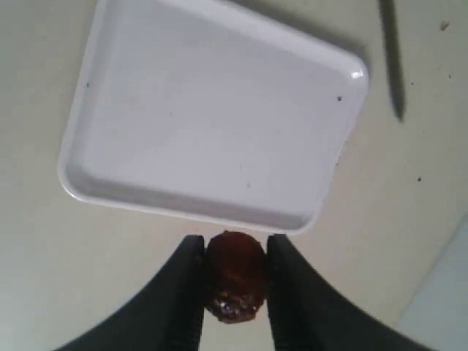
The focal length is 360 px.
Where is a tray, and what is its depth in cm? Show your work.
Pixel: (213, 113)
Endpoints: (77, 85), (345, 139)
Size in the image = √((345 − 77)² + (139 − 85)²) = 273 px
Real size ≈ 26.6 cm
Distance from the camera = focal length × real size / size in the image = 360 × 26.6 / 273 = 35.1 cm
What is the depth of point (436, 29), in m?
0.392
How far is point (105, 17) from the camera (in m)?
0.281
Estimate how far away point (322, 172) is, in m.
0.391
